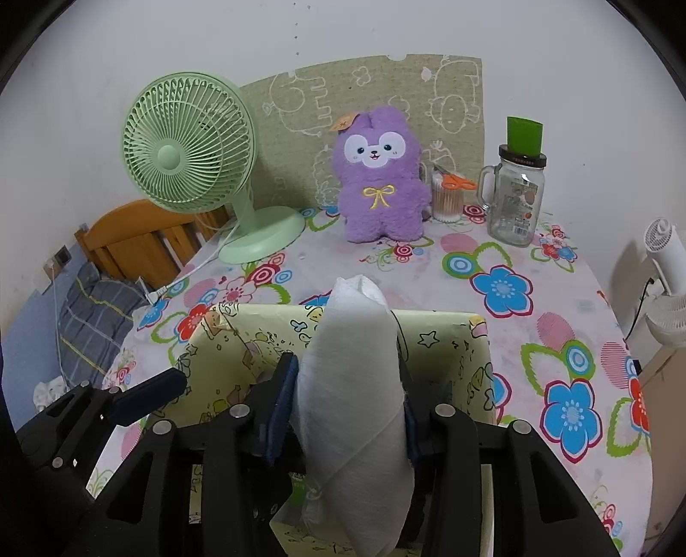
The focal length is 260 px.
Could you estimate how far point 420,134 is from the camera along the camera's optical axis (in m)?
0.373

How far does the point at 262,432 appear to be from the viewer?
0.068m

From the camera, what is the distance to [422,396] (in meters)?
0.082

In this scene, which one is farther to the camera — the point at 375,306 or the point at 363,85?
the point at 363,85

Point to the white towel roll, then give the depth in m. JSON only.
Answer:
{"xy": [356, 411], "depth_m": 0.073}

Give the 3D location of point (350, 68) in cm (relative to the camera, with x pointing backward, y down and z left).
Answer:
(-31.4, -36.6, -1.5)

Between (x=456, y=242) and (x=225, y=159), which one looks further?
(x=456, y=242)

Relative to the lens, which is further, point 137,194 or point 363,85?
point 137,194

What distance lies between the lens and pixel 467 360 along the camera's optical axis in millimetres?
141

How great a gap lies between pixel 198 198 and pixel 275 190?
230 millimetres

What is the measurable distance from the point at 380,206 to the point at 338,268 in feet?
0.341

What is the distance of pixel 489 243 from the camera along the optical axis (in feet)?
1.120

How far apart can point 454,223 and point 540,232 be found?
6.29 inches

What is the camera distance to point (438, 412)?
2.87 inches

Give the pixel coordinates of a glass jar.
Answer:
[517,202]

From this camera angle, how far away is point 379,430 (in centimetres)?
7.0

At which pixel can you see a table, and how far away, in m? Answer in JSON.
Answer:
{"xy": [515, 266], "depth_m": 0.297}

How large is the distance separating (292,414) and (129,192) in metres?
0.848

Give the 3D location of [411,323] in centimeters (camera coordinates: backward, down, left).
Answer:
(-15.3, 1.8, -4.2)

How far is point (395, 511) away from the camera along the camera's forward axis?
0.211ft
